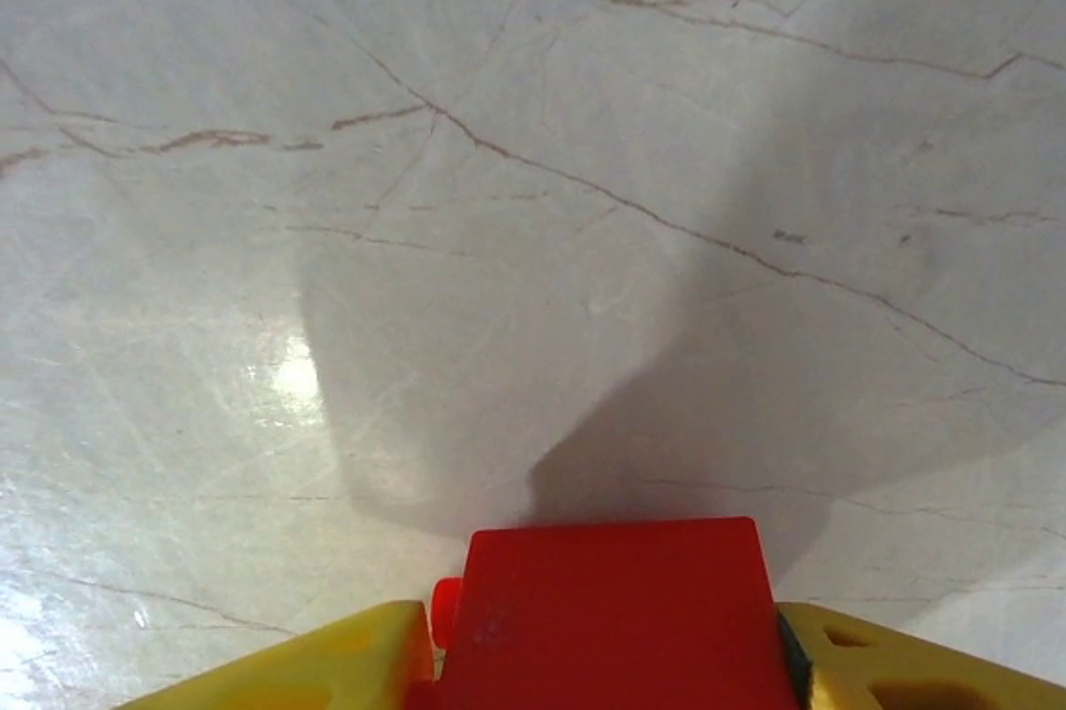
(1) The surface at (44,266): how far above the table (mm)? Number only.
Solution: 0
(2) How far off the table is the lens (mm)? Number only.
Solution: 79
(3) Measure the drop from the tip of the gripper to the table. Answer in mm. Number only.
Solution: 18
